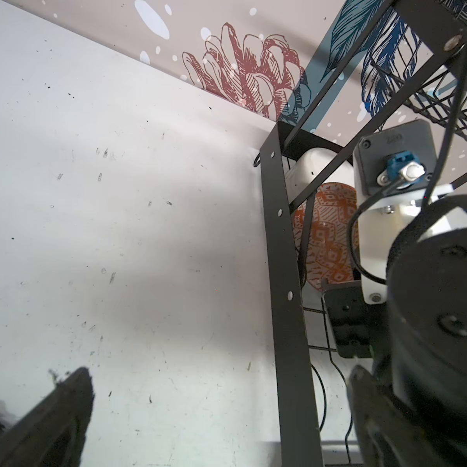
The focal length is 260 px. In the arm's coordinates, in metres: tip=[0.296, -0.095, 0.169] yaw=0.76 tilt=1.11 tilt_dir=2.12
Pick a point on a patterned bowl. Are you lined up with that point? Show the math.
Patterned bowl: at (328, 258)
Going straight down, the gripper lands at: (141, 405)
Gap right in the picture ≈ 0.192 m
Gap up in the picture ≈ 0.140 m
Picture right, in the arm's axes = (cos(yaw), sin(yaw)) = (cos(0.76), sin(0.76)) = (0.725, 0.689)
Picture up, in the arm's axes = (-sin(yaw), cos(yaw)) = (-0.689, 0.725)
Move = gap right * picture right + gap up * picture up = 0.192 * (0.725, 0.689) + 0.140 * (-0.689, 0.725) = (0.043, 0.234) m
Goal = tip + move = (0.296, -0.095) + (0.043, 0.234) = (0.339, 0.139) m
Distance to move = sqrt(0.043^2 + 0.234^2) = 0.238 m
Lined up (within 0.02 m)? 0.238 >= 0.02, so no
